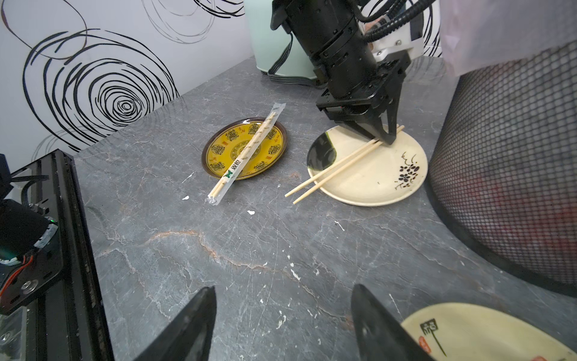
What about the yellow plate near <215, 149>, within 20 cm of the jaw tips? Write 1 for yes and 0 for no.
0
How far away from the fingertips is the unopened sleeve near <246, 155>? No need to be exact.
It measures 24 cm.
